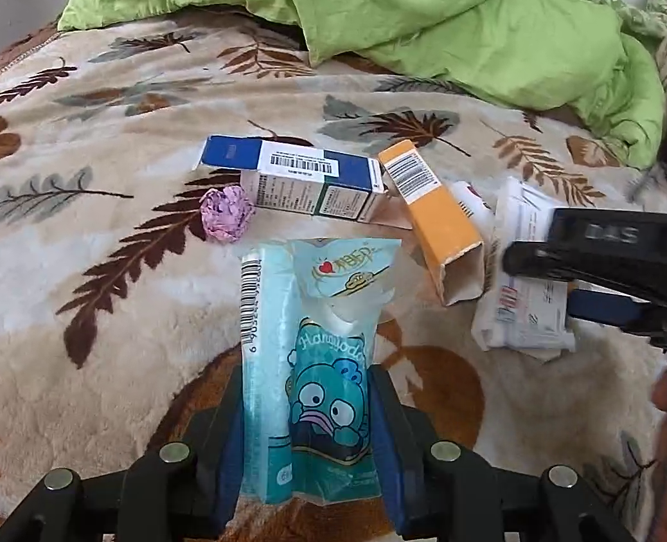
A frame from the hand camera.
<question>How far into the scene is pixel <448, 193>, counting from the camera?
A: 101 cm
B: 59 cm
C: 35 cm
D: 21 cm</question>
<answer>D</answer>
<question>How far into the scene is pixel <169, 35>, counting from the camera?
A: 28 cm
B: 44 cm
C: 12 cm
D: 18 cm</question>
<answer>B</answer>
<question>Which has the lower depth value, pixel <444, 472> or pixel <486, 27>?
A: pixel <444, 472>
B: pixel <486, 27></question>
<answer>A</answer>
<question>What distance is pixel <401, 38> from the camera at?
A: 48 cm
B: 24 cm
C: 12 cm</question>
<answer>A</answer>
